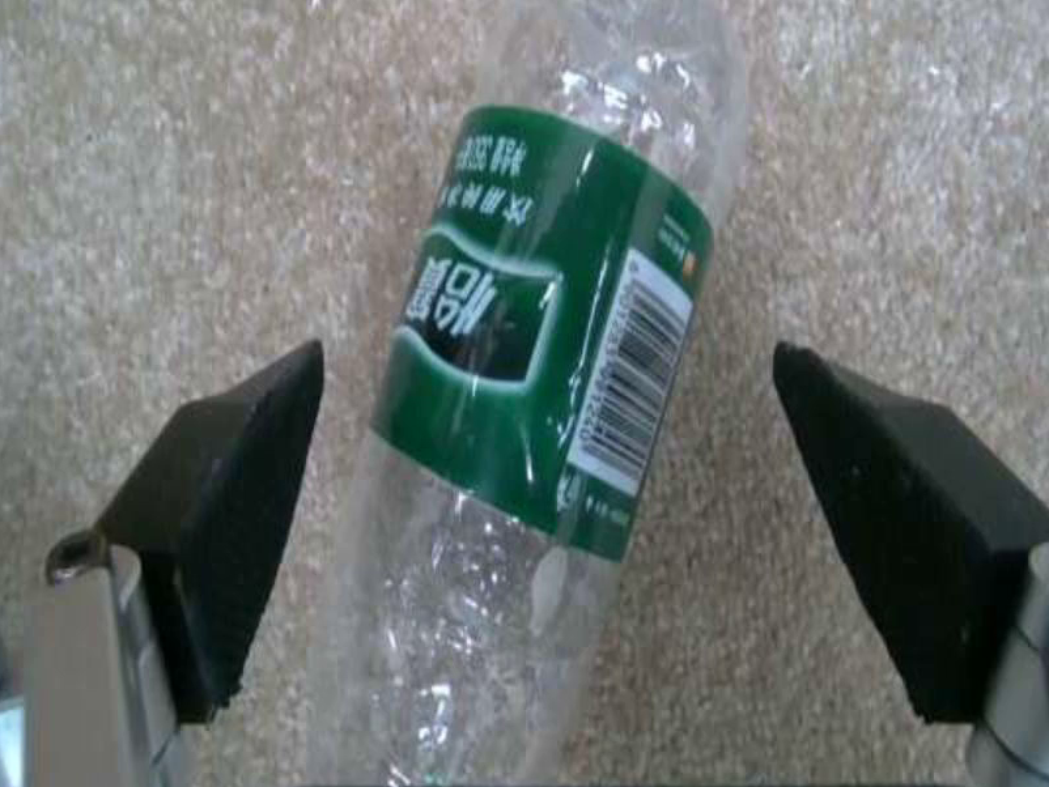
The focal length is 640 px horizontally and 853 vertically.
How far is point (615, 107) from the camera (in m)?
0.123
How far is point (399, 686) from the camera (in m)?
0.126
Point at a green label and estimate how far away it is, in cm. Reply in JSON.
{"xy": [540, 336], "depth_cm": 11.6}
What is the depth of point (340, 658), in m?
0.138
